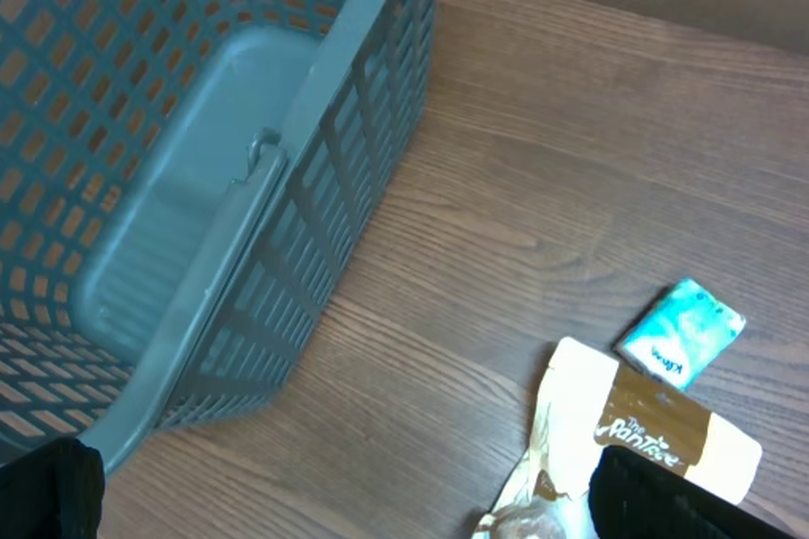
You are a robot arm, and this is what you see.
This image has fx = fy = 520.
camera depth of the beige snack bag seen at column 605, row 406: 14.1 in
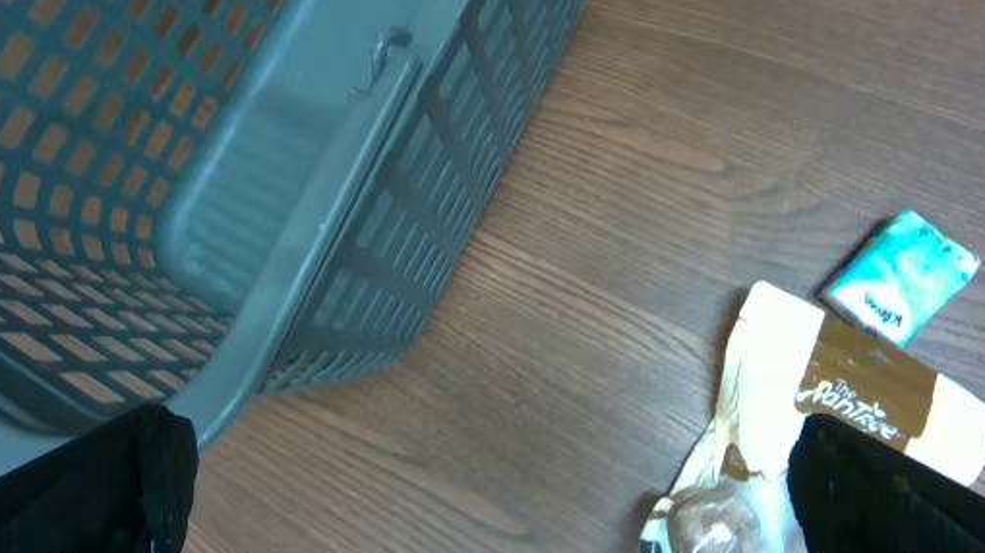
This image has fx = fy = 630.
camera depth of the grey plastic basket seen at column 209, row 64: 18.6 in
